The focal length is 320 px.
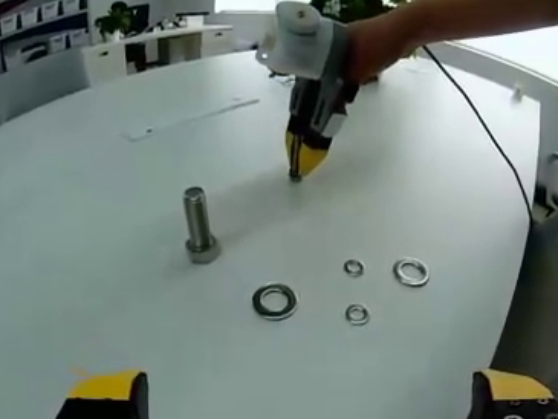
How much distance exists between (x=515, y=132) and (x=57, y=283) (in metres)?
1.033

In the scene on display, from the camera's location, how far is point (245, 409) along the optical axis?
17.2 cm

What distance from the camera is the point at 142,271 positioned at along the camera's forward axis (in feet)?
0.871

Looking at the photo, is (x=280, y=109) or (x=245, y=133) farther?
(x=280, y=109)

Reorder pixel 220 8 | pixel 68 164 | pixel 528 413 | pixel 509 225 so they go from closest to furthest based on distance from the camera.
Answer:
1. pixel 528 413
2. pixel 509 225
3. pixel 68 164
4. pixel 220 8

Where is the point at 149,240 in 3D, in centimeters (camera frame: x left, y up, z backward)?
(12.8, -2.9, -29.8)

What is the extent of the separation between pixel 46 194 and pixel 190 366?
1.114 feet

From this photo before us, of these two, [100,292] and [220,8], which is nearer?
[100,292]

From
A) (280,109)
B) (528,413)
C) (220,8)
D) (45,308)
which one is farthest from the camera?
(220,8)

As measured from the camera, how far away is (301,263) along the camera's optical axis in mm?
282

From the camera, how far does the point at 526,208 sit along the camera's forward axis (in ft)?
1.269

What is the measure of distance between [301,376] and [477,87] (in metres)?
1.500

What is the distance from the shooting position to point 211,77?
86.6 cm

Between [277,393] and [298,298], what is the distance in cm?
8.3

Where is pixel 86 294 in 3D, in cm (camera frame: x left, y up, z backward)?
(16.9, -6.9, -23.8)

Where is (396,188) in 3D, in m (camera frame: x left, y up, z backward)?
(-0.152, 0.028, -0.399)

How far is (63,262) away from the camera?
26.8 cm

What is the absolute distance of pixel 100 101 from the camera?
72.5 centimetres

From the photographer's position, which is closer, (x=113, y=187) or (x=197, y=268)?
(x=197, y=268)

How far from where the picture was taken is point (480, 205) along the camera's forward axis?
0.382m

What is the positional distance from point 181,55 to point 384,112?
2525mm

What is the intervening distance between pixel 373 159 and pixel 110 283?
38.6cm

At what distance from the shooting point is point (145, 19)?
2.583 metres
